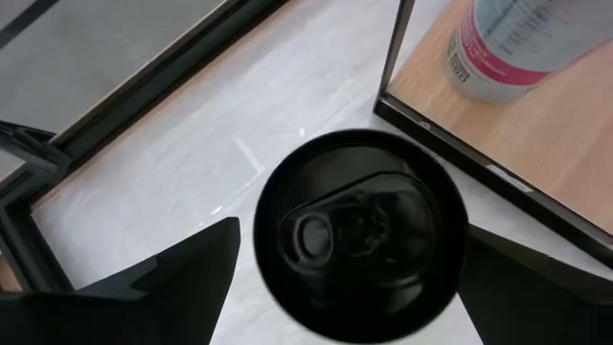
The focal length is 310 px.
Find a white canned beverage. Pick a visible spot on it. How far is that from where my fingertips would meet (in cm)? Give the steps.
Where the fingertips would meet: at (337, 229), depth ≈ 11.0 cm
White canned beverage: at (520, 37), depth ≈ 12.6 cm
Forward = object depth - fingertip depth = 12.6 - 11.0 = 1.6 cm
Right of the fingertips ≈ 7.7 cm
Down from the fingertips ≈ -7.5 cm
Distance = √(forward² + right² + down²) = √(1.6² + 7.7² + (-7.5)²) = 10.9 cm
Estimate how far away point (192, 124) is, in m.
0.26
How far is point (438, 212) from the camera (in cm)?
8.2
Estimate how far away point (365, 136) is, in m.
0.08
